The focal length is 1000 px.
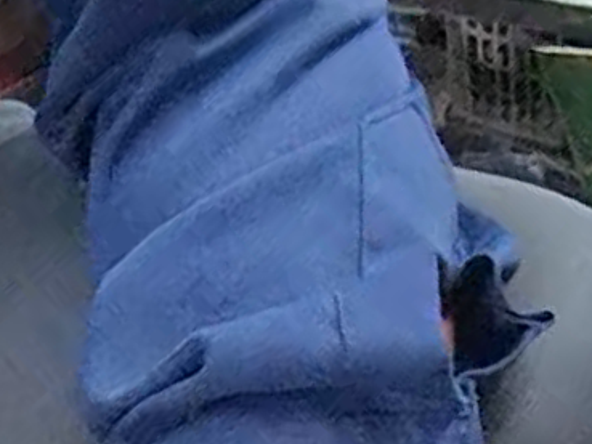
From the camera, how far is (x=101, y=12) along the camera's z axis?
0.253m

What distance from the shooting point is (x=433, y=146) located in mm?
270

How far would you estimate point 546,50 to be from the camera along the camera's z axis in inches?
18.31

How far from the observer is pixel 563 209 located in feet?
1.012

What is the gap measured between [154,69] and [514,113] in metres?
0.291

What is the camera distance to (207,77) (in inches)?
9.70

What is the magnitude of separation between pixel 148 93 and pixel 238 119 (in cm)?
2.7

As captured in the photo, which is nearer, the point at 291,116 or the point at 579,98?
the point at 291,116

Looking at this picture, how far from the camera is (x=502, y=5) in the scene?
475 mm

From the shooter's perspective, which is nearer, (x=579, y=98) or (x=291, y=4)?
(x=291, y=4)

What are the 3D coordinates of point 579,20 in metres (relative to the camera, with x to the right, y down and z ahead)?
(0.133, -0.094, 0.456)

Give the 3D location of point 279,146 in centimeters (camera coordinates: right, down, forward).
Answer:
(-0.4, -1.8, 24.3)

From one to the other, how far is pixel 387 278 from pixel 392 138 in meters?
0.042

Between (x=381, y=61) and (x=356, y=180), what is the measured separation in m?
0.046

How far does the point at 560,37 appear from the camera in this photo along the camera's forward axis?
459 mm

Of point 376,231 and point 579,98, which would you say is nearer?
point 376,231

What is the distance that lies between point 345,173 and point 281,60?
3.3cm

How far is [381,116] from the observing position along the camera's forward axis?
25.7cm

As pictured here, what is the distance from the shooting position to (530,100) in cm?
49.0

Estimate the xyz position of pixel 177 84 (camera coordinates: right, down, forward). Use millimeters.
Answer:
(-30, -35, 249)

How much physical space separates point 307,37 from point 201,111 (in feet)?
0.110
